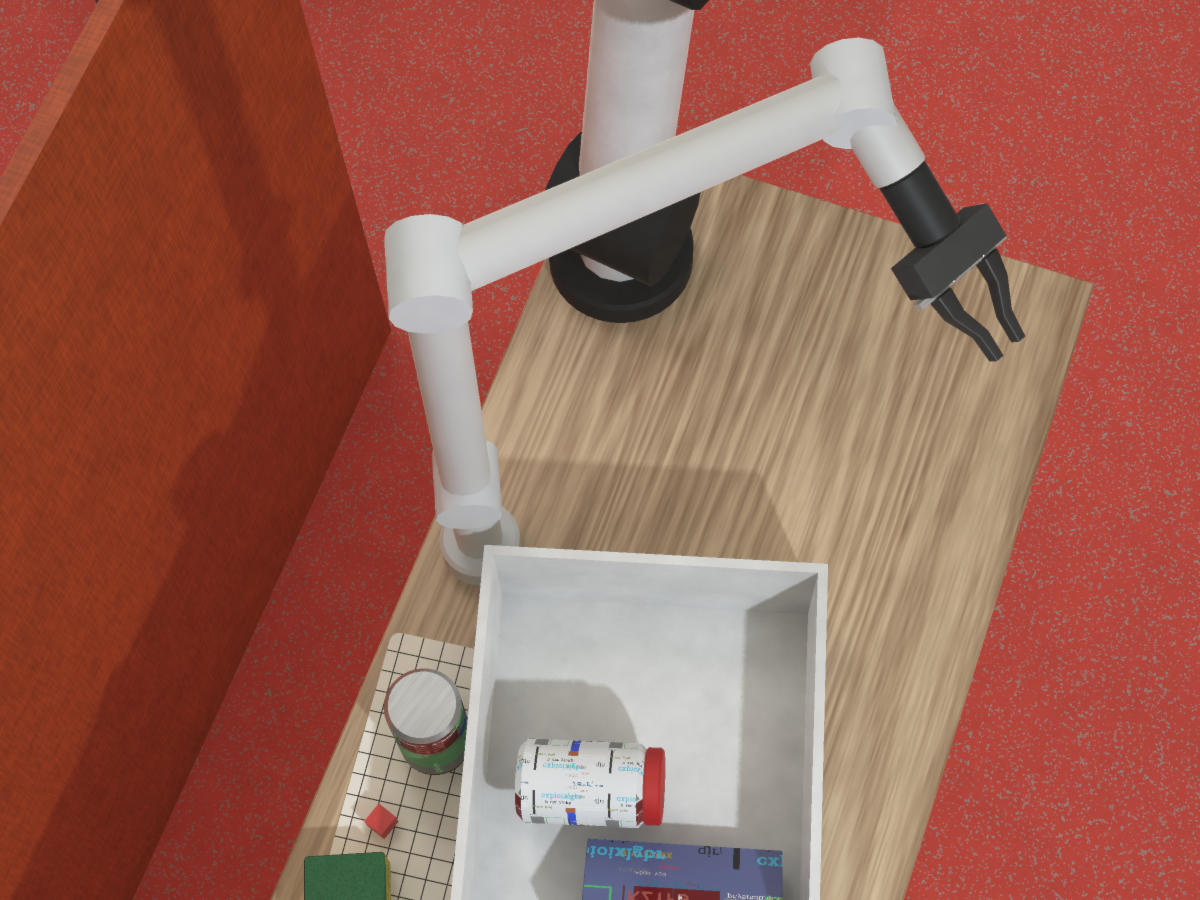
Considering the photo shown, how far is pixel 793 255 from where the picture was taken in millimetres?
1967

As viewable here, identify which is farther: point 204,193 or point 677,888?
point 204,193

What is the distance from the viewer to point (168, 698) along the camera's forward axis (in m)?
2.336

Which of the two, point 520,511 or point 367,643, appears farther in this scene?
point 367,643

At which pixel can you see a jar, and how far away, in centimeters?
(590, 783), 165.9 centimeters

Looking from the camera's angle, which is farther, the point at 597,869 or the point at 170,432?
the point at 170,432

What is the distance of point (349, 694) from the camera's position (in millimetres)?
2544

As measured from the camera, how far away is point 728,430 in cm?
189.6

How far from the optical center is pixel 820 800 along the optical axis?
1.635 m

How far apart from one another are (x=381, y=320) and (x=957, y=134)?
34.35 inches

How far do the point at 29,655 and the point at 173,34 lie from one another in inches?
24.00

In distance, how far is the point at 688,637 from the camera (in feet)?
5.948

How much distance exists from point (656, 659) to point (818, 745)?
209 millimetres

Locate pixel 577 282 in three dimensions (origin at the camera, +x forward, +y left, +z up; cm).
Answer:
(192.1, 2.2, 16.3)

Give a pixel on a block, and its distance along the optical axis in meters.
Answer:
[381,821], 1.737 meters

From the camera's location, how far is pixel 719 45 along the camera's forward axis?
2909mm

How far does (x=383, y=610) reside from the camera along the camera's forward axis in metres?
2.586

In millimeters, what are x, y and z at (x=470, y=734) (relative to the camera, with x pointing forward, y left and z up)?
(1663, 109, -240)

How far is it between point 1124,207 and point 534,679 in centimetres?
138.6
